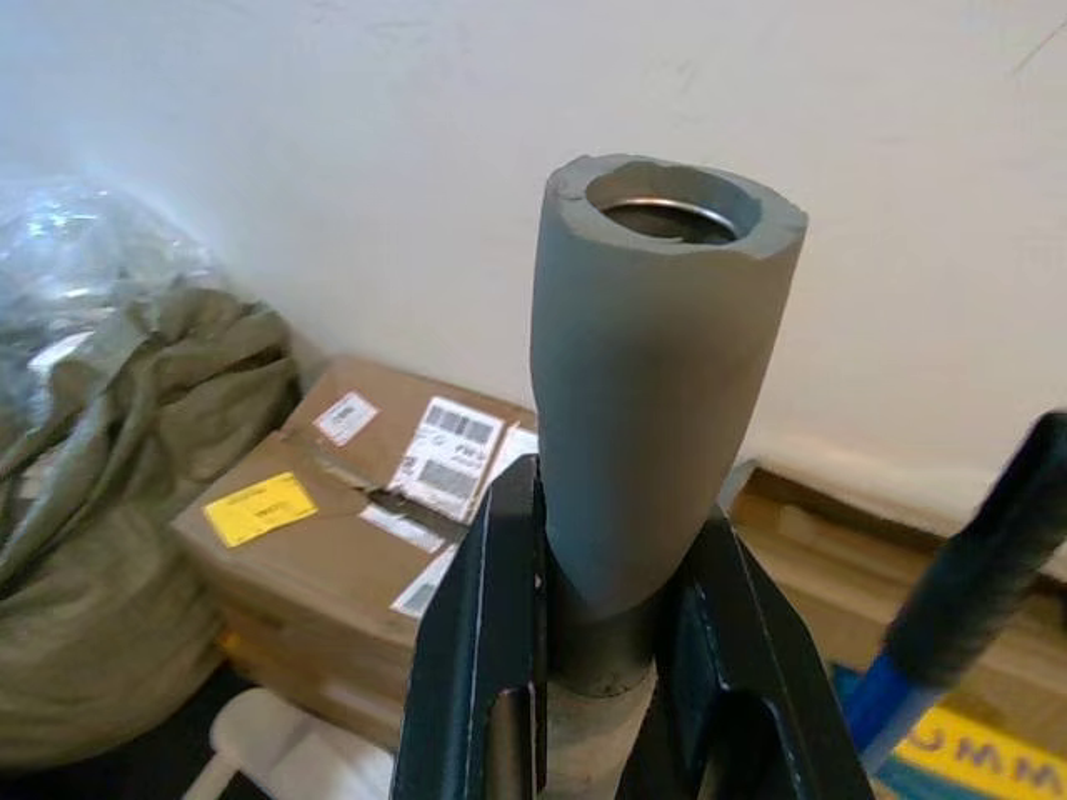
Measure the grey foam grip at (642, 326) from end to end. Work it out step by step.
True size: about 4.7 cm
Edges: (571, 585), (687, 166)
Size in pixels = sqrt((687 - 571)^2 + (585 - 166)^2) = 435 px
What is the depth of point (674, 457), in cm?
6.2
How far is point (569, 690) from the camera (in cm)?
8.9
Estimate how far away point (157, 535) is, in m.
0.703
